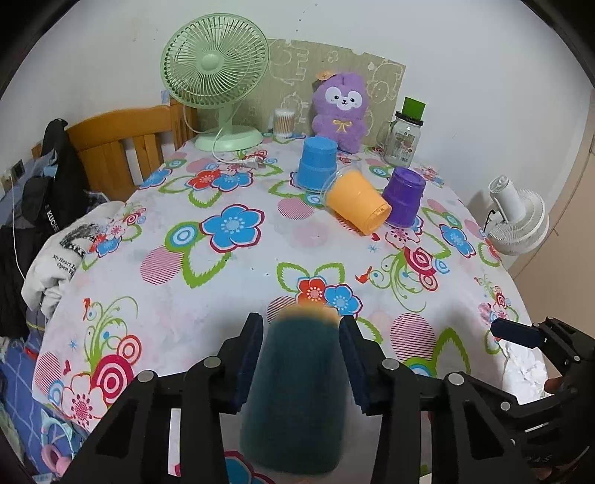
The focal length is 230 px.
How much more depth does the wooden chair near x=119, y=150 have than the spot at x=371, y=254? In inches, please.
9.8

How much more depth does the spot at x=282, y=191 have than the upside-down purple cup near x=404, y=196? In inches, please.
2.5

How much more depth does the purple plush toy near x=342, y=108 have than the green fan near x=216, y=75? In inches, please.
6.0

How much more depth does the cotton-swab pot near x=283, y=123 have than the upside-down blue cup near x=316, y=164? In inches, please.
7.7

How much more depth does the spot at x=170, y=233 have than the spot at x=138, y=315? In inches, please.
3.2

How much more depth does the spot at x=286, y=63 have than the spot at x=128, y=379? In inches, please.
11.5

